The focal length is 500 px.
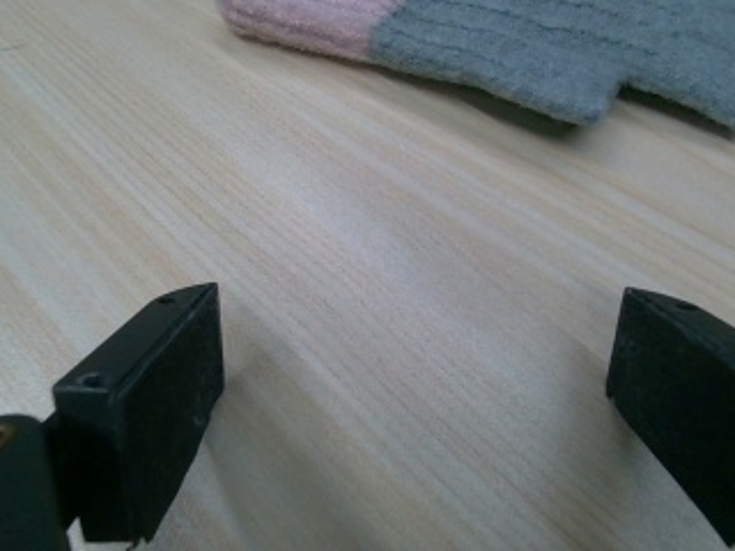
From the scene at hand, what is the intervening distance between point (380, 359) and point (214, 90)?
0.312ft

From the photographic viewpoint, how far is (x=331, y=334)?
0.110 m

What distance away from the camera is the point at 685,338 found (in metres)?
0.069

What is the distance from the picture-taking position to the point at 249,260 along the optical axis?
0.119m

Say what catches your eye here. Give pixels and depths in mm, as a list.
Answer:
- mitten (522,44): 136 mm

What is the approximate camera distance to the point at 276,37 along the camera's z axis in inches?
5.91

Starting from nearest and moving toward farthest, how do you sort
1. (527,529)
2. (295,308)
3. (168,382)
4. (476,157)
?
(168,382) → (527,529) → (295,308) → (476,157)

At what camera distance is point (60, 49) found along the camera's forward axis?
0.510ft

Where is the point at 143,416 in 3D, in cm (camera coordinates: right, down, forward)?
(-2.9, 1.8, 6.3)

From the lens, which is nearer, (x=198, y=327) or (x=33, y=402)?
(x=198, y=327)

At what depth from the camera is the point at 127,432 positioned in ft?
0.197

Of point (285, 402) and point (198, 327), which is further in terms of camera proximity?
point (285, 402)

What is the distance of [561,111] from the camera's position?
124 mm

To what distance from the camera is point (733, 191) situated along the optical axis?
12.9 centimetres

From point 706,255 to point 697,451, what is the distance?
0.231 feet

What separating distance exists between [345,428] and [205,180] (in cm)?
7.4

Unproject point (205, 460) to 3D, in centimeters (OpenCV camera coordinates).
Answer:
(-3.2, 3.6, 9.7)

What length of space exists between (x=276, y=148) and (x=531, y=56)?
0.239 feet
